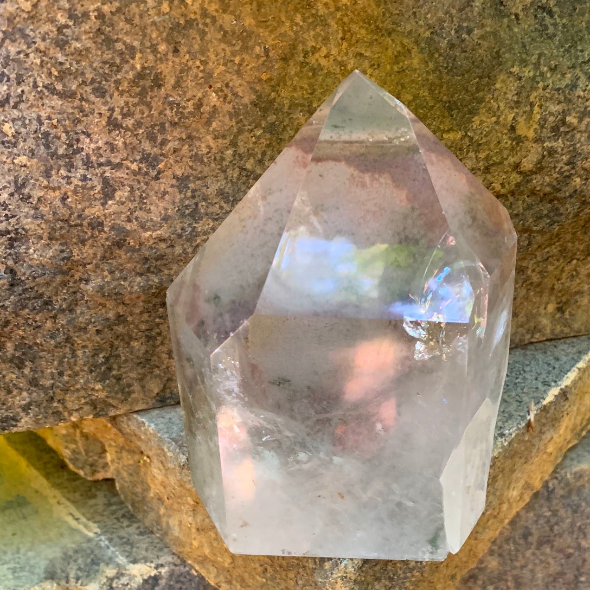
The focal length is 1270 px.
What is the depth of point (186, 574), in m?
0.362
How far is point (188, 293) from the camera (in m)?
0.282
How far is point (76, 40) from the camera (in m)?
0.283
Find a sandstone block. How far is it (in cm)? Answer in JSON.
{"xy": [366, 589], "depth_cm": 32.3}
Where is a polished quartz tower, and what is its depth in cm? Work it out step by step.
Position in the image: (347, 342)
Edge pixels: (320, 553), (378, 88)
Span in the image = √((378 − 320)² + (553 − 88)²) = 469 px
True span ≈ 10.1 cm
Distance = focal length × true span / span in the image = 1270 × 10.1 / 469 = 27.3 cm
